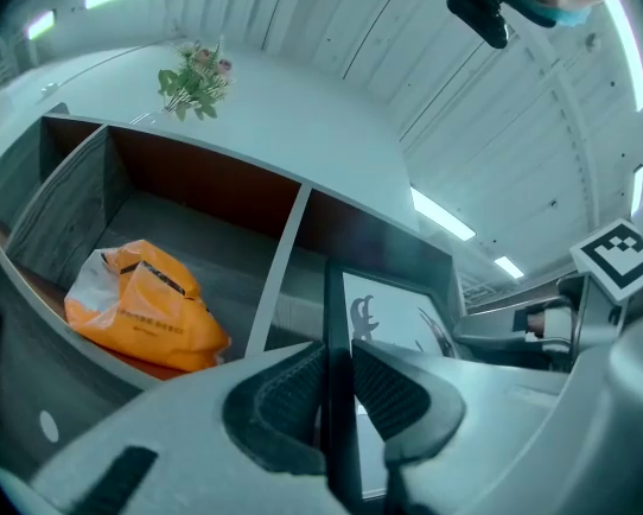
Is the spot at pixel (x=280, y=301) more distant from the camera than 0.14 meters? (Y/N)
Y.
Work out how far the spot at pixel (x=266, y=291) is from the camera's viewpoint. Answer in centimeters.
About 12.8 centimeters.
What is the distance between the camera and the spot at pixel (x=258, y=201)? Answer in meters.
About 0.220 meters.
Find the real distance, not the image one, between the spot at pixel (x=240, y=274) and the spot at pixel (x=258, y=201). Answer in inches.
About 4.3 inches.
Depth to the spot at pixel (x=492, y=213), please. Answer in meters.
About 1.809 meters.
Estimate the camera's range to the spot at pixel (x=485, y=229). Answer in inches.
About 82.9 inches.
